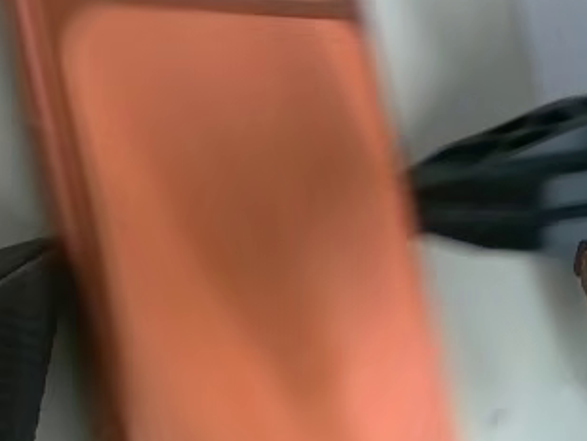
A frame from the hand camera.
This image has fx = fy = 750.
the spot at pixel <388, 187> or the spot at pixel <293, 360> nearer to camera
spot at pixel <293, 360>
Please tell me the depth of the spot at pixel <230, 204> as seen from the camera. [cm]
10.7
Depth estimate for the spot at pixel <63, 274>, please. [cm]
9.6
Along the viewing direction, how far away is the spot at pixel <2, 438> in cm?
7.5
For this image, determine the depth of the spot at pixel <441, 88>. [cm]
18.3
How far from the camera would you say the spot at pixel <109, 189> is in cm?
9.3
Roughly how far is the spot at pixel <63, 274> from the spot at pixel <293, 360> in the actual scene in cm?
3.8
